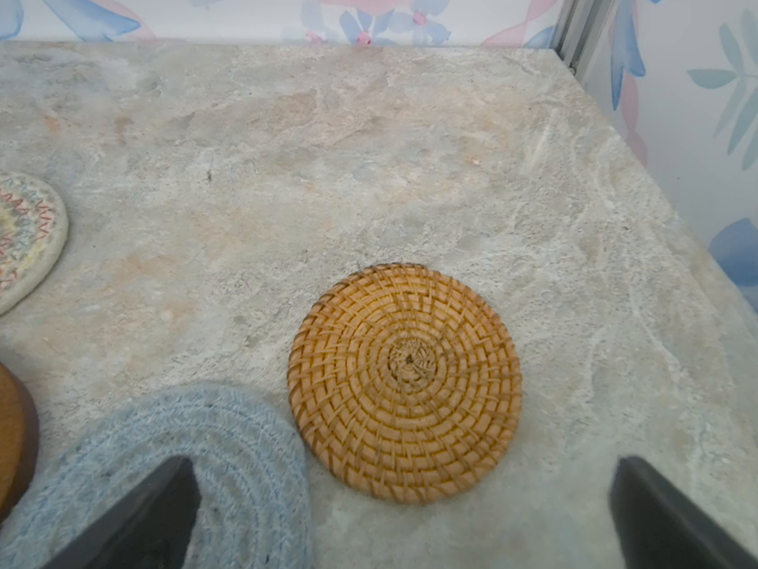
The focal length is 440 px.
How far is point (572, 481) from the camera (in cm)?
18.6
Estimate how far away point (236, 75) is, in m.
0.347
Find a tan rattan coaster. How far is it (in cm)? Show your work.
Location: (405, 375)
Edges: (295, 338), (515, 429)
Apparent size = sqrt((515 - 295)**2 + (429 - 338)**2) = 238 px
Physical size ~ 10.6 cm
Depth = focal length * physical size / apparent size = 440 * 10.6 / 238 = 19.6 cm
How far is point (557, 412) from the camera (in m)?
0.204
